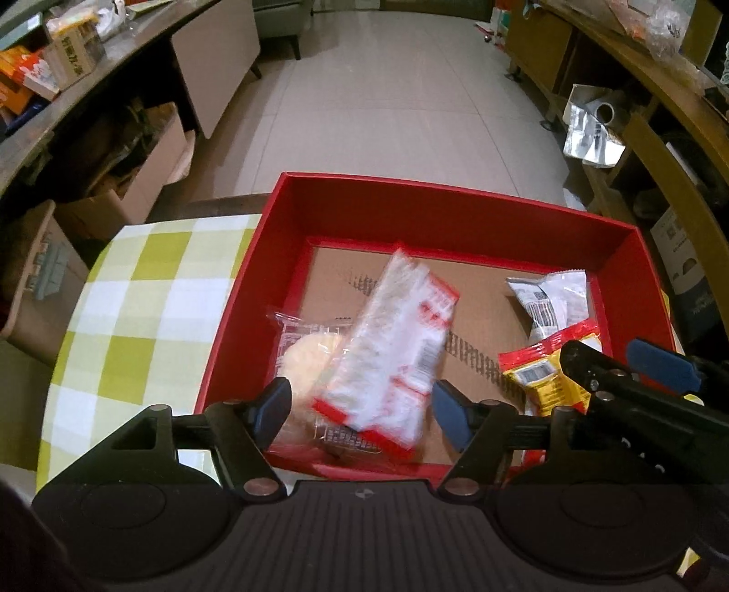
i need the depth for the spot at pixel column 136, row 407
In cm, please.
20.8 centimeters
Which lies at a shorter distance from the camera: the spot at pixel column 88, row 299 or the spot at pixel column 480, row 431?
the spot at pixel column 480, row 431
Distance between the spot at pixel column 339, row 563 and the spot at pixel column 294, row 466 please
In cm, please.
10.3 centimeters
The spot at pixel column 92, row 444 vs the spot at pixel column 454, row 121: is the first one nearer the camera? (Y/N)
Y
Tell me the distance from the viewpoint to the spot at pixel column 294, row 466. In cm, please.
13.6 centimeters
